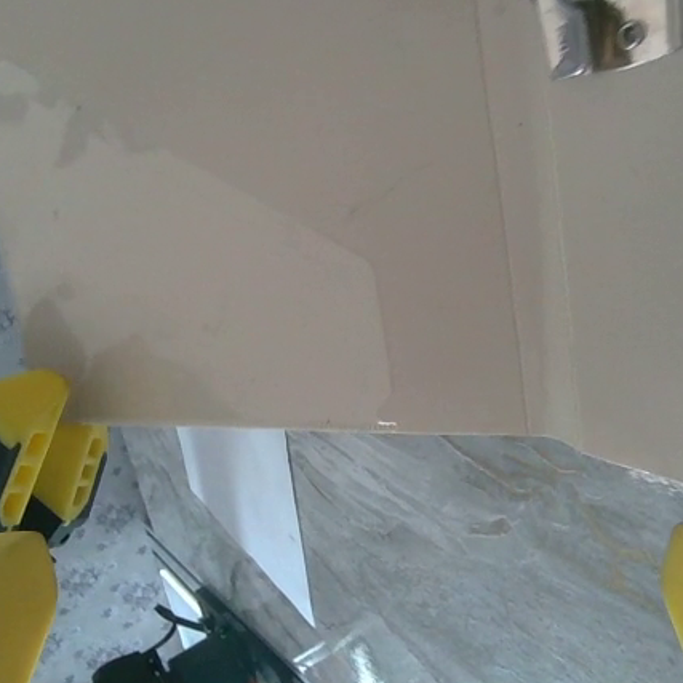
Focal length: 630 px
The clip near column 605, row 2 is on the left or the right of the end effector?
I'm going with right.
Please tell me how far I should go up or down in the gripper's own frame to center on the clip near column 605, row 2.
It's 7.7 cm up in the gripper's frame.
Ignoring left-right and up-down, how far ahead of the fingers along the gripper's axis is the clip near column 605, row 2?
I'd say 8.3 cm.
